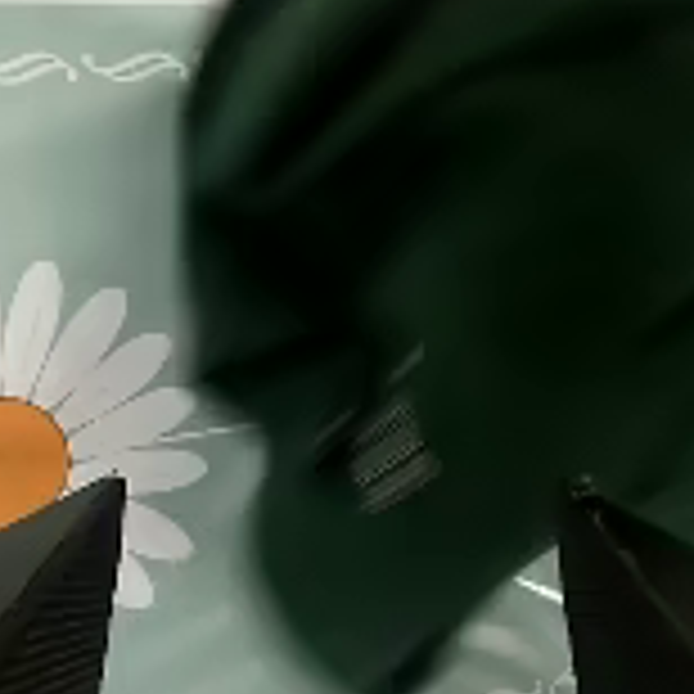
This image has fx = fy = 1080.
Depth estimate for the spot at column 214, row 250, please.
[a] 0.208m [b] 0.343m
b
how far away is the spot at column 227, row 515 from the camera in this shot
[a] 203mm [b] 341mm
b
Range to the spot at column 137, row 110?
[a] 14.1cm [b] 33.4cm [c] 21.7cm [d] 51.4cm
b
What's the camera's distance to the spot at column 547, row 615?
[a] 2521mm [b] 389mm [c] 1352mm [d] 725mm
b
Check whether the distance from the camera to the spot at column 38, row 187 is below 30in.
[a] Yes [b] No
a
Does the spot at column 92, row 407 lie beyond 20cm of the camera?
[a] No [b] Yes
b
